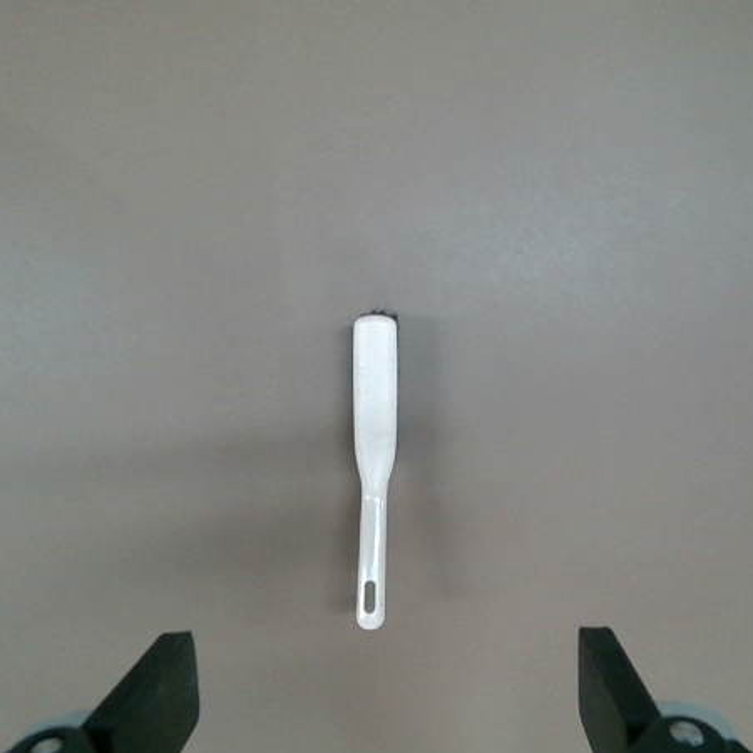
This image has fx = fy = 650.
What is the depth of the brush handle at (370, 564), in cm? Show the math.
True size: about 11.5 cm
Edges: (369, 628), (373, 494)
Apparent size = sqrt((373 - 369)^2 + (628 - 494)^2) = 134 px
Depth = focal length * true size / apparent size = 650 * 11.5 / 134 = 55.8 cm
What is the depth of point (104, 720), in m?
0.12
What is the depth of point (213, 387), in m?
0.62
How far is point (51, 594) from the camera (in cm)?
64.5
